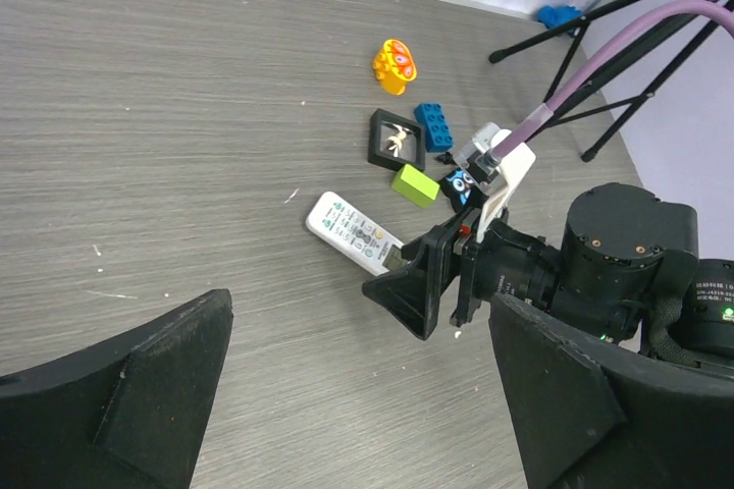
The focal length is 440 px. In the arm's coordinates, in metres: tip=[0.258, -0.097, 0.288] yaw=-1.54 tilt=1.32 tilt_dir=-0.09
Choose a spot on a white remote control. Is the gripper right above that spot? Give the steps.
White remote control: pixel (338, 223)
Where the gripper would land: (224, 385)
Error right in the picture ~ 0.090 m
Error up in the picture ~ 0.163 m
Picture right, in the arm's axes = (cos(yaw), sin(yaw)) = (cos(-1.54), sin(-1.54)) = (0.031, -1.000)
Picture up, in the arm's axes = (-sin(yaw), cos(yaw)) = (1.000, 0.031)
Move = error right * picture right + error up * picture up = 0.090 * (0.031, -1.000) + 0.163 * (1.000, 0.031) = (0.166, -0.085) m
Target = tip + move = (0.258, -0.097) + (0.166, -0.085) = (0.424, -0.182) m
Distance to move = sqrt(0.166**2 + (-0.085)**2) = 0.186 m
Lined up (within 0.02 m)? 0.186 >= 0.02, so no
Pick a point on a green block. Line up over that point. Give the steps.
Green block: pixel (413, 183)
Where the gripper would land: (224, 385)
Error right in the picture ~ 0.180 m
Error up in the picture ~ 0.233 m
Picture right, in the arm's axes = (cos(yaw), sin(yaw)) = (cos(-1.54), sin(-1.54)) = (0.031, -1.000)
Picture up, in the arm's axes = (-sin(yaw), cos(yaw)) = (1.000, 0.031)
Move = error right * picture right + error up * picture up = 0.180 * (0.031, -1.000) + 0.233 * (1.000, 0.031) = (0.239, -0.173) m
Target = tip + move = (0.258, -0.097) + (0.239, -0.173) = (0.497, -0.270) m
Distance to move = sqrt(0.239**2 + (-0.173)**2) = 0.295 m
Lined up already (within 0.02 m)? 0.295 >= 0.02, so no
